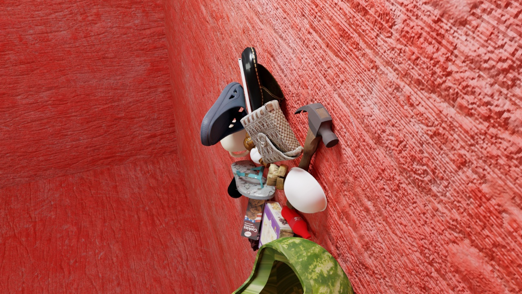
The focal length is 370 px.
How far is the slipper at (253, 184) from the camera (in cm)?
111.1
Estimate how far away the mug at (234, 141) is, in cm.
115.8
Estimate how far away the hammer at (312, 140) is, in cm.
79.6
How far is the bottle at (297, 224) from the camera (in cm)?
89.1
